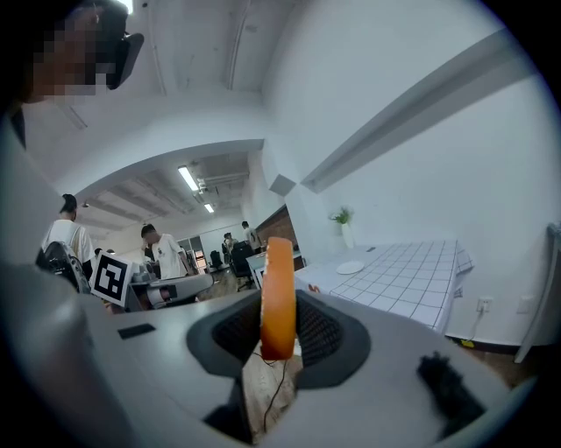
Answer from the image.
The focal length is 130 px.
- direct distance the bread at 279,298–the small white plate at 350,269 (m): 0.68
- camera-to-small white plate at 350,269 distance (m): 0.63
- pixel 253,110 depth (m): 1.41
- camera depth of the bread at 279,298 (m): 0.08
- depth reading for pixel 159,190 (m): 2.97
